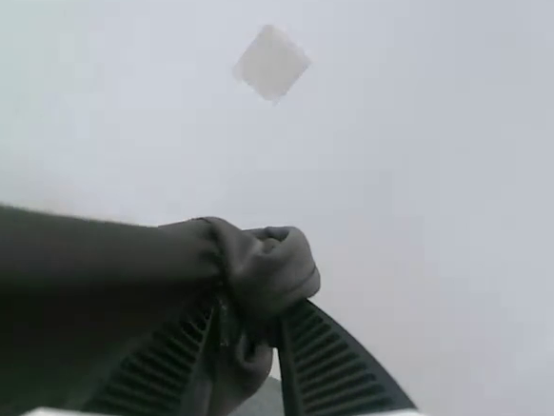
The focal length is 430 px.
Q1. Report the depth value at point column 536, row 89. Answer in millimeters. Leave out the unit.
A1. 392

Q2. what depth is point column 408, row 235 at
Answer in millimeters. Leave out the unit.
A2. 460

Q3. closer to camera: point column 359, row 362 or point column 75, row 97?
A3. point column 359, row 362

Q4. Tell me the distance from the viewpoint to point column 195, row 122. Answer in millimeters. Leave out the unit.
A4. 456

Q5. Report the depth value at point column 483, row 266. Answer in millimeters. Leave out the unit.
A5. 455

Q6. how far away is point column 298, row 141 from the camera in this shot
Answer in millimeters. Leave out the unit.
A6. 449

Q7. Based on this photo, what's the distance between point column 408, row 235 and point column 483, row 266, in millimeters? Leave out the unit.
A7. 81

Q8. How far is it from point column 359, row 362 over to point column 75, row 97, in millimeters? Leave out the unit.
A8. 465

